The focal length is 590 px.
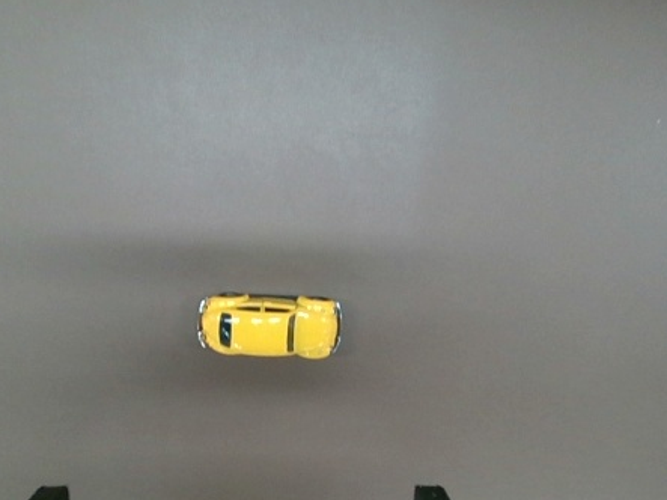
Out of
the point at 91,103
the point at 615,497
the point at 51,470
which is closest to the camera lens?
the point at 91,103

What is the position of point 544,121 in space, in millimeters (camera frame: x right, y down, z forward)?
(160, -98, 467)

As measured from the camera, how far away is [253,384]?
1.540 feet

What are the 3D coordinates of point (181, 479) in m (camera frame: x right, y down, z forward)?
(-0.128, 0.194, 0.473)

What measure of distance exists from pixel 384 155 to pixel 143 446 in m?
0.31

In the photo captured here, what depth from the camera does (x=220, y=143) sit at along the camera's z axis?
439 millimetres

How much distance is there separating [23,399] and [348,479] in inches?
10.96

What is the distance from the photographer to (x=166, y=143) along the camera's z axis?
43.4cm

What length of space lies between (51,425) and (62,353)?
2.50 inches

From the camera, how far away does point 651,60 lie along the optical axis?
47.0 cm

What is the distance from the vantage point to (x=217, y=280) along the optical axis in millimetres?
454

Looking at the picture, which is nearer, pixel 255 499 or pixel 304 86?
pixel 304 86

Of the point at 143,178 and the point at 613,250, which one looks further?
the point at 613,250

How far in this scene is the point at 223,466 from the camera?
1.561 feet

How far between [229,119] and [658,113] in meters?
0.33

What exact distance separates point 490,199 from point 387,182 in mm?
82

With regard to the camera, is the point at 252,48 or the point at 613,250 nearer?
the point at 252,48

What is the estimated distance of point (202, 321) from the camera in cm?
44.4

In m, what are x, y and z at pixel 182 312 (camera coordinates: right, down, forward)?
(-0.120, 0.050, 0.454)

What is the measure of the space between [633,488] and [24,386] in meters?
0.53

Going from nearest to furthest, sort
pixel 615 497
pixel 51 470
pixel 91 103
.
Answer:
1. pixel 91 103
2. pixel 51 470
3. pixel 615 497

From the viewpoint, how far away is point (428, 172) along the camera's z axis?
1.513 ft

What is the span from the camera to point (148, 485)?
0.47 metres
